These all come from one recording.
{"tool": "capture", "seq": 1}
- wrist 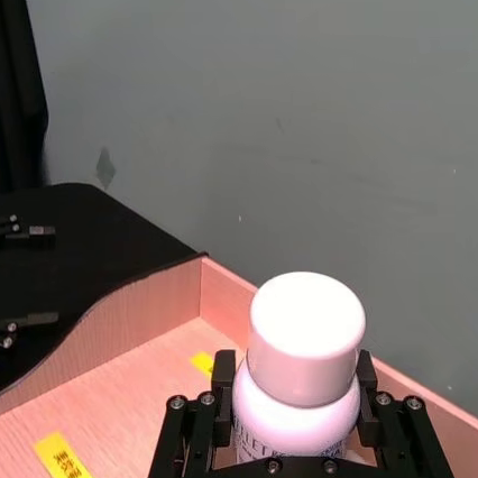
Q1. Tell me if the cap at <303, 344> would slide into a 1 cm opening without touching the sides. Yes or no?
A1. No.

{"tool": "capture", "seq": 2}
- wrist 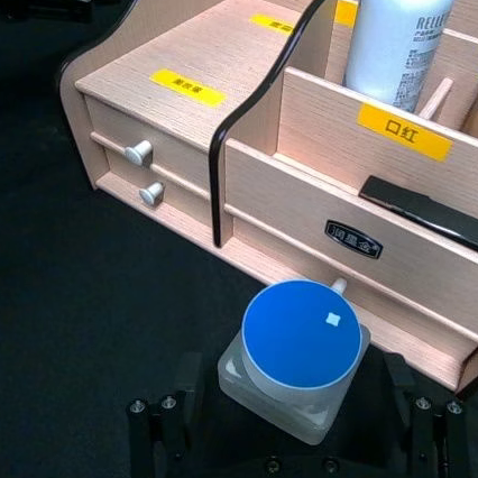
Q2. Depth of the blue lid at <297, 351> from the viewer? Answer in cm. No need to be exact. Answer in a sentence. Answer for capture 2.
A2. The camera depth at the blue lid at <297, 351> is 19 cm.

